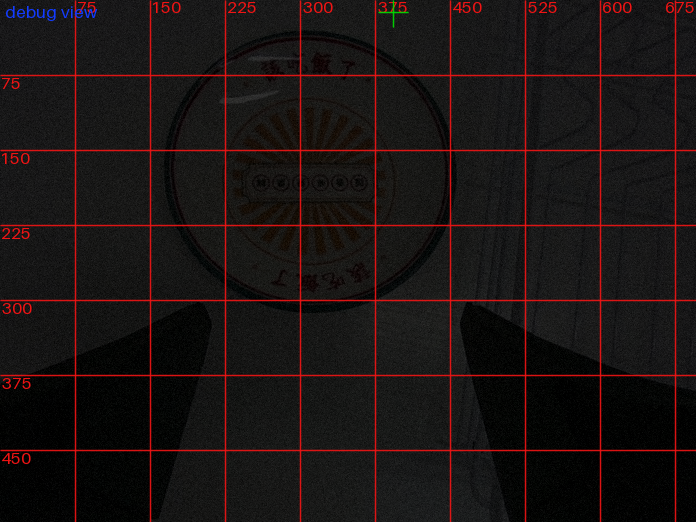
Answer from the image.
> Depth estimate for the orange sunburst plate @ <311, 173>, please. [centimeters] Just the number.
30.8
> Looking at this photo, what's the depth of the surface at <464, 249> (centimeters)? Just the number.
31.8
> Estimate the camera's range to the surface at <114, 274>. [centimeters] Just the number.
29.0
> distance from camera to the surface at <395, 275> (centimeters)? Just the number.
29.3
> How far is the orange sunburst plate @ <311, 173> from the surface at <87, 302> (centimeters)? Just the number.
17.7
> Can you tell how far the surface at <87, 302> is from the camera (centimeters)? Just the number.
28.6
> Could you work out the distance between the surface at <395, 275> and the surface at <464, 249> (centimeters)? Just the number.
6.3
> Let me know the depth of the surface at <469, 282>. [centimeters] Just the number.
31.6
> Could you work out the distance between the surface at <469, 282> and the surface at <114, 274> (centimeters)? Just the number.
25.1
